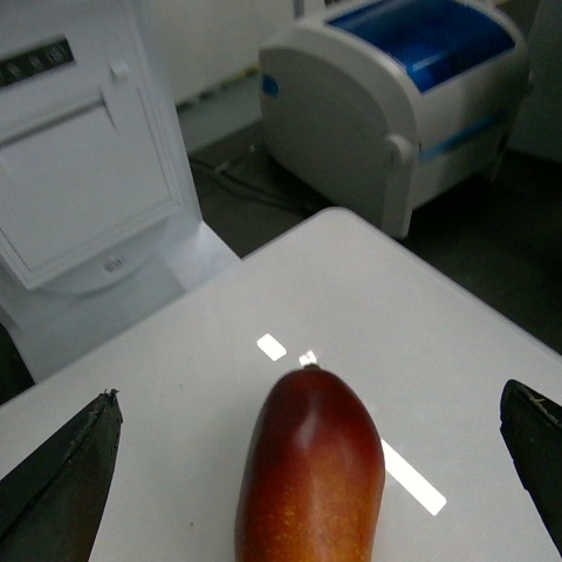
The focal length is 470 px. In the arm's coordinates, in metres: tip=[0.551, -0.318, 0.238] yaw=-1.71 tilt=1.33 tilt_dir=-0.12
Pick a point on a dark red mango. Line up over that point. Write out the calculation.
Dark red mango: at (313, 486)
Spot straight below the gripper: (318, 556)
Error right in the image ≈ 0.001 m
Error up in the image ≈ 0.024 m
Image right, in the arm's axes = (cos(yaw), sin(yaw)) = (cos(-1.71), sin(-1.71)) = (-0.139, -0.990)
Image up, in the arm's axes = (-sin(yaw), cos(yaw)) = (0.990, -0.139)
Move = error right × image right + error up × image up = 0.001 × (-0.139, -0.990) + 0.024 × (0.990, -0.139) = (0.024, -0.004) m
Goal = tip + move = (0.551, -0.318) + (0.024, -0.004) = (0.575, -0.322) m
Distance to move = √(0.024² + (-0.004)²) = 0.024 m
Already lined up (within 0.02 m)? 0.024 ≥ 0.02, so no
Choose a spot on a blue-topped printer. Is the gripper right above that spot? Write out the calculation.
Blue-topped printer: at (390, 98)
Spot straight below the gripper: (318, 556)
Error right in the image ≈ 0.086 m
Error up in the image ≈ 0.301 m
Image right, in the arm's axes = (cos(yaw), sin(yaw)) = (cos(-1.71), sin(-1.71)) = (-0.139, -0.990)
Image up, in the arm's axes = (-sin(yaw), cos(yaw)) = (0.990, -0.139)
Move = error right × image right + error up × image up = 0.086 × (-0.139, -0.990) + 0.301 × (0.990, -0.139) = (0.286, -0.127) m
Goal = tip + move = (0.551, -0.318) + (0.286, -0.127) = (0.837, -0.445) m
Distance to move = √(0.286² + (-0.127)²) = 0.313 m
Lined up (within 0.02 m)? 0.313 ≥ 0.02, so no
